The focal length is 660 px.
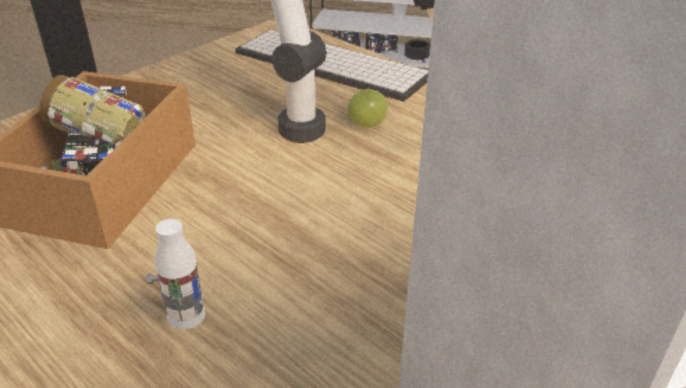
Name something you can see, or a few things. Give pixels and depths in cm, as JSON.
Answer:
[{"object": "bottle", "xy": [178, 276], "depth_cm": 77.1}, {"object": "keyboard", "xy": [349, 67], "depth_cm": 140.5}, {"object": "jar", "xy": [89, 110], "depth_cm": 97.9}]

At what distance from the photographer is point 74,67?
2.529 metres

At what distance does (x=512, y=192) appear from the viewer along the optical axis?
458 mm

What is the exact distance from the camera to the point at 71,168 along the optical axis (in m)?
0.955

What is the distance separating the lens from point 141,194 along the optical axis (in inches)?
40.08

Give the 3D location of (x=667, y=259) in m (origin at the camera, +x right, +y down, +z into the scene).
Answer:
(0.167, 0.034, 0.349)

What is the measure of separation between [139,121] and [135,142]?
6.0cm

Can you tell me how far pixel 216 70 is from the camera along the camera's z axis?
4.705 feet

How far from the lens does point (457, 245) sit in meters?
0.546

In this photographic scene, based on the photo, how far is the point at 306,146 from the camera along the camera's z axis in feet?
3.871

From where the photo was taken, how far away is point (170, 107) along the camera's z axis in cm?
107.0

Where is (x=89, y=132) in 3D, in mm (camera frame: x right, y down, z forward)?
(-384, -93, 988)
